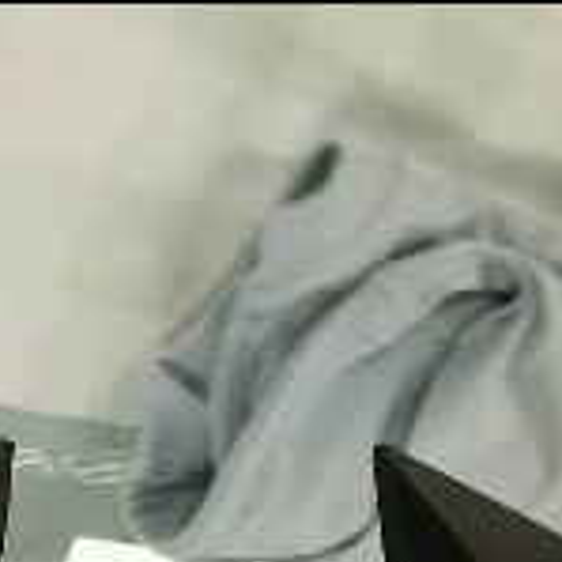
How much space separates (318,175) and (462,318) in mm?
92

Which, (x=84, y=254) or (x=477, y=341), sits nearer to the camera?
(x=84, y=254)

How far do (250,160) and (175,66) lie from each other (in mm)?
39

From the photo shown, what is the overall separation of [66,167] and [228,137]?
0.050m

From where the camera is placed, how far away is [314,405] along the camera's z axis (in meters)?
0.334

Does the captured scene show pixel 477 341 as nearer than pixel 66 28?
No

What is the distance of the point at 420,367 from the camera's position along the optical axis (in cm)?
34.9

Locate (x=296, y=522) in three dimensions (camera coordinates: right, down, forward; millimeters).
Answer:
(6, 95, 354)

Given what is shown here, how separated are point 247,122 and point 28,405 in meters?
0.112

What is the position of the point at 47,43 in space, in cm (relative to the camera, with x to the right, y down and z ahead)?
(-6.3, -6.4, 24.3)

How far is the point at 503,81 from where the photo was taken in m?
0.313

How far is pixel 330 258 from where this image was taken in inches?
12.03

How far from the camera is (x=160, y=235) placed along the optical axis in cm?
27.9

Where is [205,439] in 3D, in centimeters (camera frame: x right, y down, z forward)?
(-2.7, 5.6, 31.8)

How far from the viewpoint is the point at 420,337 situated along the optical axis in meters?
0.343

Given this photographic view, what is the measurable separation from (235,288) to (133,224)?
0.139 feet

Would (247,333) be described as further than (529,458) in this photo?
No

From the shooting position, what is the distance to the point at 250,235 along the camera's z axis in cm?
29.4

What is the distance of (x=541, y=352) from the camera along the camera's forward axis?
37.4 cm

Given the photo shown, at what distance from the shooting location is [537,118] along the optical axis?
1.066 feet

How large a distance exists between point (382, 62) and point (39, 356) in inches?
5.54
